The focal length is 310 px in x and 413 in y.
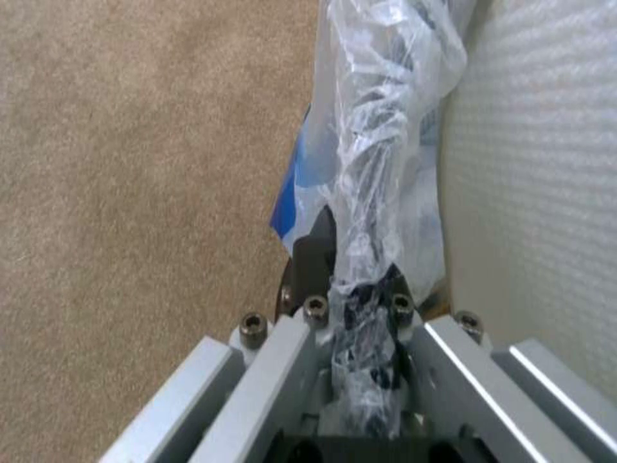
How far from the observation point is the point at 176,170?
1.328ft

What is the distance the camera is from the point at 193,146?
42.1 cm

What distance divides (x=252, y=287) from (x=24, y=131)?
1.050 ft

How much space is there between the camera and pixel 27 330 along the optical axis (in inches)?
12.37

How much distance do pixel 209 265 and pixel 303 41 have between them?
0.332 m

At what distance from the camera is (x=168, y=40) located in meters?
0.475

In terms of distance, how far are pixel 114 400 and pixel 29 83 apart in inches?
13.35

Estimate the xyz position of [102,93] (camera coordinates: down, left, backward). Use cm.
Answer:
(-14.3, 28.0, -42.3)

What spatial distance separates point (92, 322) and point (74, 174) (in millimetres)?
145

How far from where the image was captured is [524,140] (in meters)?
0.132

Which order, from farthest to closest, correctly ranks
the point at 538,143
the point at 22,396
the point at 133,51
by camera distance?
the point at 133,51 → the point at 22,396 → the point at 538,143

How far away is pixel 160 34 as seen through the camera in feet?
1.563

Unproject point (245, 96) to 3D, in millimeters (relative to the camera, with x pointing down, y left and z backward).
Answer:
(-152, 92, -465)

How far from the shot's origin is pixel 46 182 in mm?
368

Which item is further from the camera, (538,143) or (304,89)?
(304,89)

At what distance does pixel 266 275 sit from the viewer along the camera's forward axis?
0.379 metres

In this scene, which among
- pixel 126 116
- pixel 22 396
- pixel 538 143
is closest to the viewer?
pixel 538 143

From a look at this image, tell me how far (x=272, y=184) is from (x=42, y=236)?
267mm

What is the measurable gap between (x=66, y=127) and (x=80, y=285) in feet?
0.547

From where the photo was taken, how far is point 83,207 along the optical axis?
0.366 metres

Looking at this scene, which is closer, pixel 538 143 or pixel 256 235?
pixel 538 143

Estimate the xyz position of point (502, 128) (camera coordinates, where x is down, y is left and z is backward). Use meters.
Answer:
(-0.035, -0.086, -0.138)

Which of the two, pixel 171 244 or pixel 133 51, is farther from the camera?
pixel 133 51
